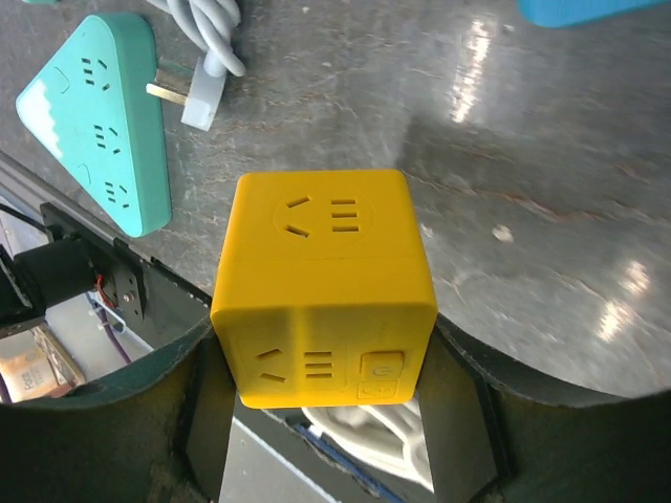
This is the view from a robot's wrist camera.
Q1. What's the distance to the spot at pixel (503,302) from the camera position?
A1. Depth: 18.5 centimetres.

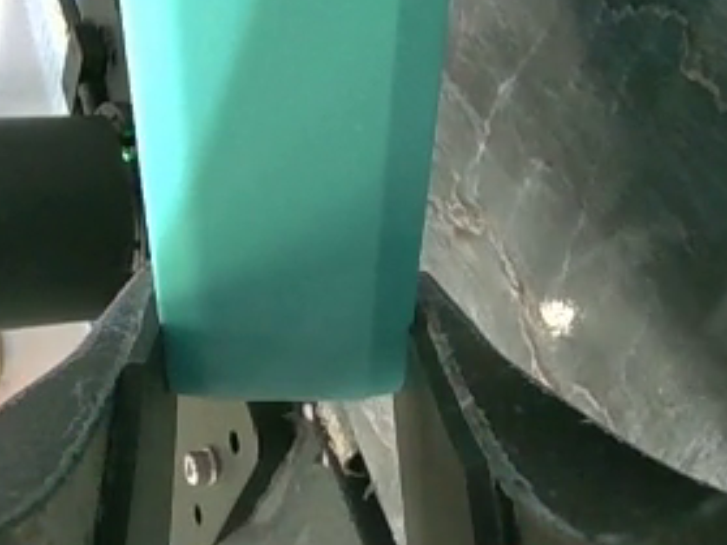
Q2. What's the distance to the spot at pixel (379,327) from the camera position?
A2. Depth: 11.9 centimetres.

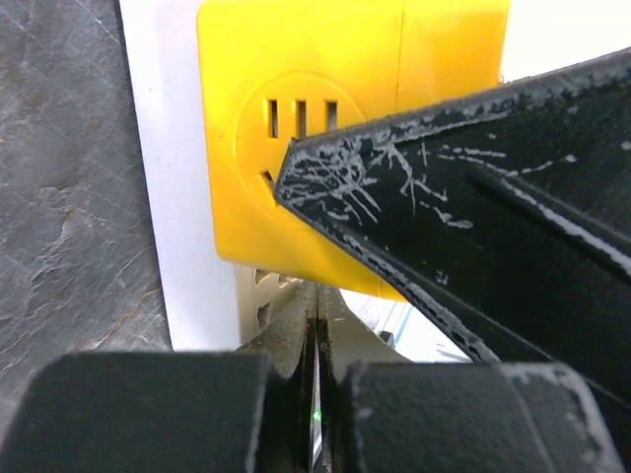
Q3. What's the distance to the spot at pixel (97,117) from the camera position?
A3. Depth: 10.0 centimetres.

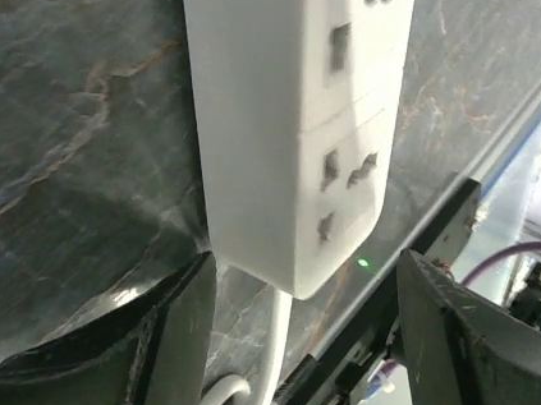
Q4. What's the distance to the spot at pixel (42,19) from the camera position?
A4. Depth: 9.1 centimetres.

